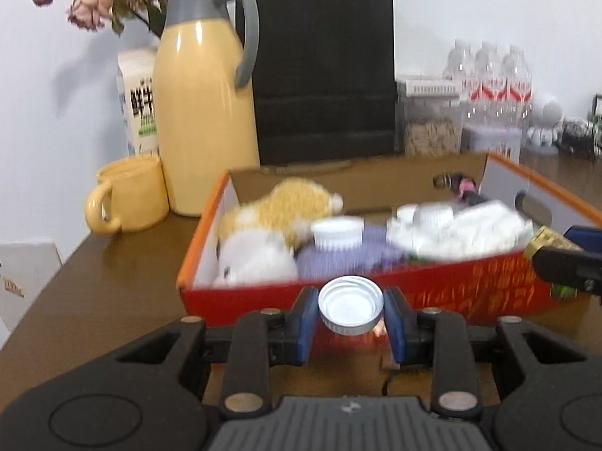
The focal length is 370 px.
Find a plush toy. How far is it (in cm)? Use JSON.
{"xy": [287, 211], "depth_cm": 29.2}
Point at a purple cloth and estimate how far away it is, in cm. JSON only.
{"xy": [317, 264], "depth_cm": 25.7}
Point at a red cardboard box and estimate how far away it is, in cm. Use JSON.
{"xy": [489, 288], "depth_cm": 23.4}
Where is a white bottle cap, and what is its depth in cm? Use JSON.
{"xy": [350, 302], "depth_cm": 14.8}
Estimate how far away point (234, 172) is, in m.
0.396
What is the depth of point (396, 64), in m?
0.670
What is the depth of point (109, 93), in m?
0.596
